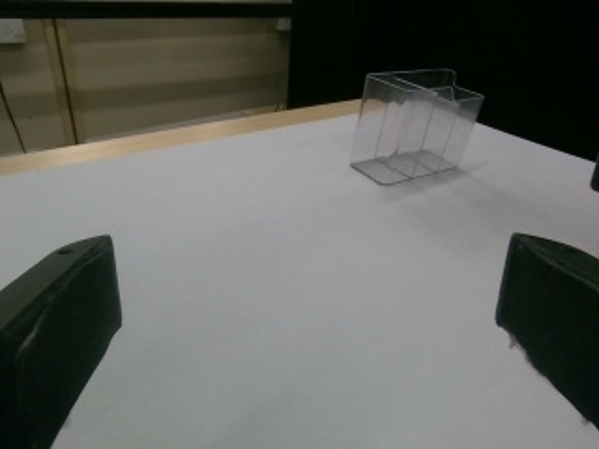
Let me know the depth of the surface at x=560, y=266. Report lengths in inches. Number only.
3.1
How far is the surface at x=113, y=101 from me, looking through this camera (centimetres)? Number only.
143.8
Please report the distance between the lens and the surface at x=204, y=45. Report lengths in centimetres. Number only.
158.2
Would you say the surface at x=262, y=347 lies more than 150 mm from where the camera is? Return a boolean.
True
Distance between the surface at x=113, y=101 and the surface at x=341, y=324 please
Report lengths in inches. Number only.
57.9
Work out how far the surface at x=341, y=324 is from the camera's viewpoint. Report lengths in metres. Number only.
0.261
